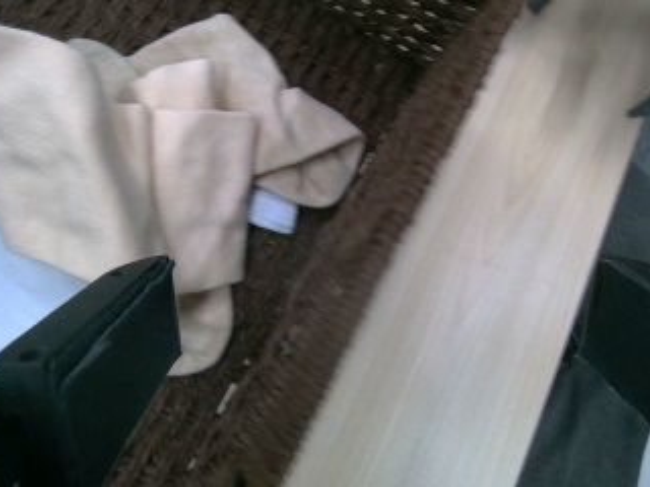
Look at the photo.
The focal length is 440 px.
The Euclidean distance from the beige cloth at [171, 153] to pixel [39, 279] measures 8 centimetres.
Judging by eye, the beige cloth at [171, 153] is 19 centimetres from the camera.
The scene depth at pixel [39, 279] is 20 centimetres.
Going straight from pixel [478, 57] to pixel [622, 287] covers 10 centimetres.
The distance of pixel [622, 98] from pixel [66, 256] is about 37 centimetres.
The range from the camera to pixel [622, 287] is 8 centimetres.
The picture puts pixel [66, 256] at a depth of 17 centimetres.
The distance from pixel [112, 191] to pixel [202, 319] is 8 centimetres.
